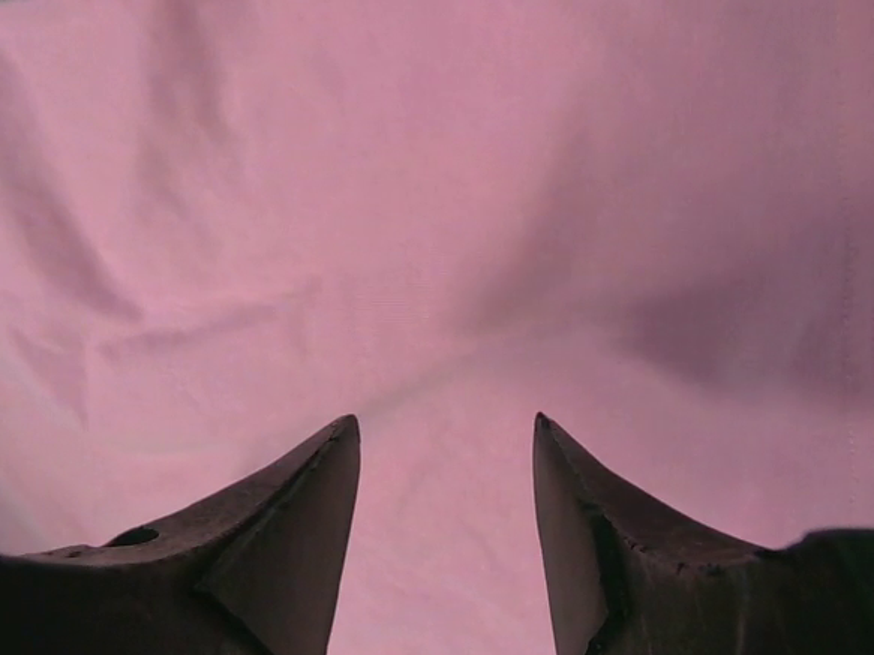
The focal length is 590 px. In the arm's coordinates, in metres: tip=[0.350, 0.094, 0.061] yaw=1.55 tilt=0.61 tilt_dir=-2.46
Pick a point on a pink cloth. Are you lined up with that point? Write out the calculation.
Pink cloth: pixel (637, 221)
Spot straight below the gripper: (512, 358)
Error right in the image ≈ 0.034 m
Error up in the image ≈ 0.047 m
Image right, in the arm's axes = (cos(yaw), sin(yaw)) = (cos(1.55), sin(1.55)) = (0.021, 1.000)
Image up, in the arm's axes = (-sin(yaw), cos(yaw)) = (-1.000, 0.021)
Move = error right · image right + error up · image up = 0.034 · (0.021, 1.000) + 0.047 · (-1.000, 0.021) = (-0.046, 0.035) m
Target = tip + move = (0.350, 0.094) + (-0.046, 0.035) = (0.304, 0.129) m
Distance to move = √((-0.046)² + 0.035²) = 0.058 m
Lined up (within 0.02 m)? 0.058 ≥ 0.02, so no
